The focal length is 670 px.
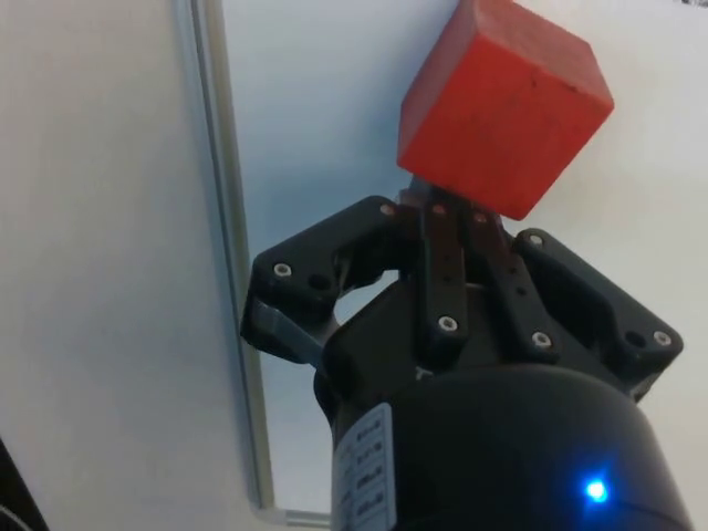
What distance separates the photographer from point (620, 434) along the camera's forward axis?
110 millimetres

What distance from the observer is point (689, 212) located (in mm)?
278

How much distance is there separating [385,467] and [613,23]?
0.187 m

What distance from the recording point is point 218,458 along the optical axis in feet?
1.437

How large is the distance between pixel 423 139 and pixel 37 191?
19.6 cm

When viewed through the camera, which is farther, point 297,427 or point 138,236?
point 297,427

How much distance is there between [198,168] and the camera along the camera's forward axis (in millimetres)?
293

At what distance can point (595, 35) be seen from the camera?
233mm

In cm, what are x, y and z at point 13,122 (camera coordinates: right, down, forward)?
(-14.4, -6.5, 28.5)

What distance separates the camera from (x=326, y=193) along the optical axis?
11.55 inches

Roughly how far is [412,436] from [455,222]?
85 mm

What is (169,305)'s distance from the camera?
1.146 ft

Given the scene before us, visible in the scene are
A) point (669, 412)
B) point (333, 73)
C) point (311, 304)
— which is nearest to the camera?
point (311, 304)

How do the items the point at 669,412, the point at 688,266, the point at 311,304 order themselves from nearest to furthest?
the point at 311,304, the point at 688,266, the point at 669,412

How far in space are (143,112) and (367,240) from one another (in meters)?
0.148

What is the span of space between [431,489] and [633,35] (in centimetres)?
19.3

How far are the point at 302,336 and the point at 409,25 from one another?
0.143 metres

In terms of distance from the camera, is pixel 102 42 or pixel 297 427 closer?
pixel 102 42

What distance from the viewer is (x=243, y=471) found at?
44.5cm

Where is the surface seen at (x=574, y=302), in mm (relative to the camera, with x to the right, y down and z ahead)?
(56, 6, 174)

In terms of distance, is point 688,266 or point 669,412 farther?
point 669,412

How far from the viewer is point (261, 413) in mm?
399

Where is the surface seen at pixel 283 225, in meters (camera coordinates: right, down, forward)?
(-0.033, -0.024, 0.307)
